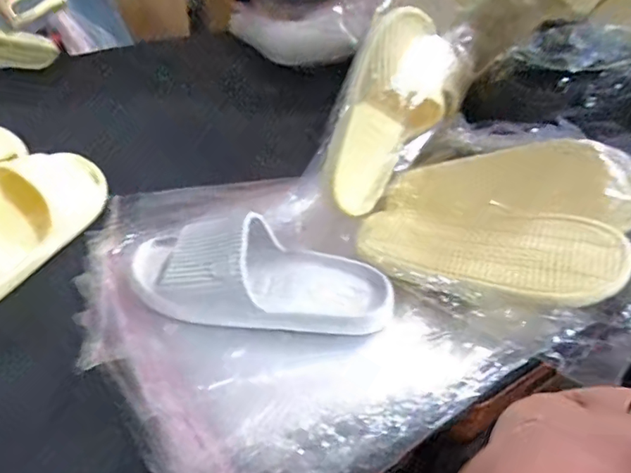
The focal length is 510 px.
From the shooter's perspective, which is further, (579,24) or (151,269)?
(579,24)

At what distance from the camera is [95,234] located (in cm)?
57.9

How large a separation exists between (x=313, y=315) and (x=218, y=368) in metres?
0.104

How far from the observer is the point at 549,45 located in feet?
1.840

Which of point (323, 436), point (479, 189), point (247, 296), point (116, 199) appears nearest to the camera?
point (323, 436)

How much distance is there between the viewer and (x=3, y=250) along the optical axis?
0.539 meters

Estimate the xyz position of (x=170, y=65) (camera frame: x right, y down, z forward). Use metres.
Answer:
(-0.326, -0.384, 1.137)

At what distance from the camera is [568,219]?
50.7 centimetres

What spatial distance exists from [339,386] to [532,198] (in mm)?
278

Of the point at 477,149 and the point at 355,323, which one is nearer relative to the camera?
the point at 355,323

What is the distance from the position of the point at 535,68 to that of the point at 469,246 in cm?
22.0

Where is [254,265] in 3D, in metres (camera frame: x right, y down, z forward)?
(-0.061, 0.029, 0.510)

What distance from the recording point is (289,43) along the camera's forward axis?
96.1 centimetres

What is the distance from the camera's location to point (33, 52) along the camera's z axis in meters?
0.916

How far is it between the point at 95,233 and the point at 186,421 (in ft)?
0.952

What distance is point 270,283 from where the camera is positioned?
0.508 metres

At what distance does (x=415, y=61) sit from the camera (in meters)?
0.576

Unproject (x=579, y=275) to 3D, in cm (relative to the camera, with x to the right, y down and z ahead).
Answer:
(23.9, 3.5, 46.6)

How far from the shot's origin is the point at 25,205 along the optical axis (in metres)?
0.558

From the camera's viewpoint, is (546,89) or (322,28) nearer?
(546,89)

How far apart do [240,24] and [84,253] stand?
652 mm

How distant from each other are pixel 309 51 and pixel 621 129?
0.540 metres

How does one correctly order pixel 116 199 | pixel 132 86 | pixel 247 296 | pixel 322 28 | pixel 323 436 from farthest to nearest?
1. pixel 132 86
2. pixel 322 28
3. pixel 116 199
4. pixel 247 296
5. pixel 323 436
